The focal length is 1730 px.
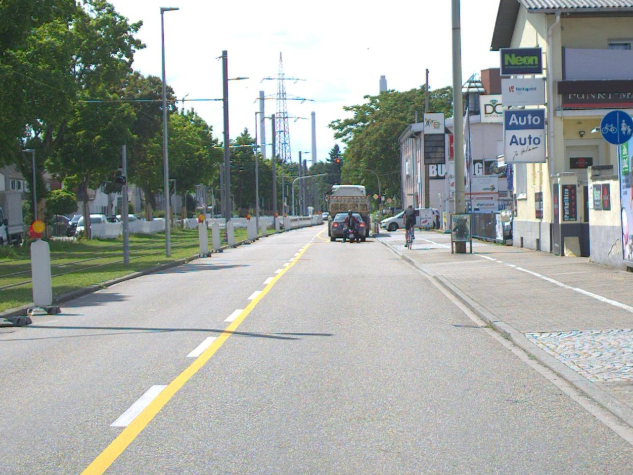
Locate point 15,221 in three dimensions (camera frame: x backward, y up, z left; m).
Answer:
(-77.09, 0.71, 13.29)

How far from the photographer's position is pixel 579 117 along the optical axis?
5137cm

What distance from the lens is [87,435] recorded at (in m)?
11.7

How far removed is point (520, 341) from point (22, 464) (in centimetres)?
1038

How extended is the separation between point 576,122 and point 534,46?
256 cm

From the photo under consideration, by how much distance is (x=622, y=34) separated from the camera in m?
51.7

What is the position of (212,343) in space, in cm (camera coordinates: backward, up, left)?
(-1907, -115, 115)

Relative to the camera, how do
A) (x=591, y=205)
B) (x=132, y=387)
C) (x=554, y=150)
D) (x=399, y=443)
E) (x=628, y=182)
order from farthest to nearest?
(x=554, y=150) > (x=591, y=205) > (x=628, y=182) > (x=132, y=387) > (x=399, y=443)

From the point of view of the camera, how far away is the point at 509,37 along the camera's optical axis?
2451 inches

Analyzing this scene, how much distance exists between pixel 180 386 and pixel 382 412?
233 centimetres

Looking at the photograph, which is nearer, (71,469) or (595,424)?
(71,469)

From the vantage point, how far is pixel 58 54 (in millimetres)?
74516

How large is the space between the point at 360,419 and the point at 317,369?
3782 mm

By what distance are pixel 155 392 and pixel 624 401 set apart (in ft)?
12.6

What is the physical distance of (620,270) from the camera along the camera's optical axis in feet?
109

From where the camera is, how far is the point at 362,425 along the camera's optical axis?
483 inches

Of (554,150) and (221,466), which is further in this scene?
(554,150)

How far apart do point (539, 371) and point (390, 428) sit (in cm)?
462

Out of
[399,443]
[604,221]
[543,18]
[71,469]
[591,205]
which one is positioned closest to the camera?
[71,469]

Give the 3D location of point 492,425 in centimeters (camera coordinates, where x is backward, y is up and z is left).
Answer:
(-1244, -134, -127)

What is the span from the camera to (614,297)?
26.2 m

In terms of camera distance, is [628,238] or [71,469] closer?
[71,469]

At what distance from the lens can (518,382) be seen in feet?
50.3
